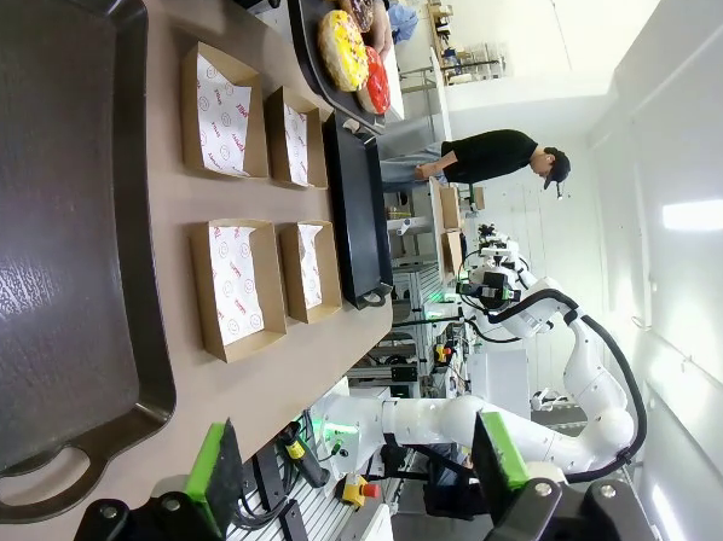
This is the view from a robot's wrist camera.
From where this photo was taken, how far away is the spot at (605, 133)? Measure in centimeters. Looks like 397.1 cm.
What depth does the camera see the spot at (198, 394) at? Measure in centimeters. The camera is 40.7 cm from the spot at (198, 394).
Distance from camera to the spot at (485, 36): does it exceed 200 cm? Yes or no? Yes.
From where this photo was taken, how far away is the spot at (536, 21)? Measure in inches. 145.6 in.
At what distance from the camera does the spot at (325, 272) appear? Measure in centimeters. Estimated at 74.6 cm.
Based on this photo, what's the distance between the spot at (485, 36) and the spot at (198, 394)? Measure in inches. Approximately 180.4 in.
